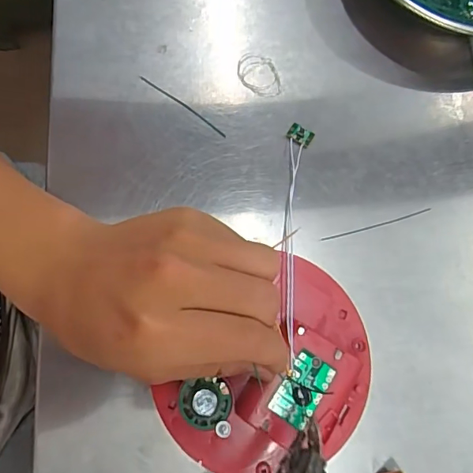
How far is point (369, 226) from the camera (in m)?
0.288
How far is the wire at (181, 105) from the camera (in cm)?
31.0
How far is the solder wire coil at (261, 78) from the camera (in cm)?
31.8
